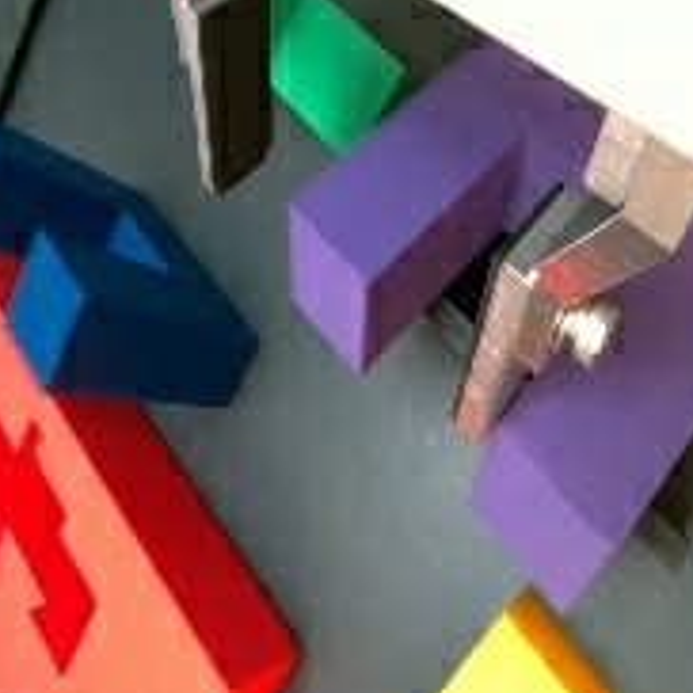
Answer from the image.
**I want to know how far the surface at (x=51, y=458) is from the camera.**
25.3 cm

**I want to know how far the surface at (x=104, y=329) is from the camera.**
19.8 cm

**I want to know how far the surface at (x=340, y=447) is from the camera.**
25.2 cm

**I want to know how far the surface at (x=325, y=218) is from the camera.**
15.8 cm

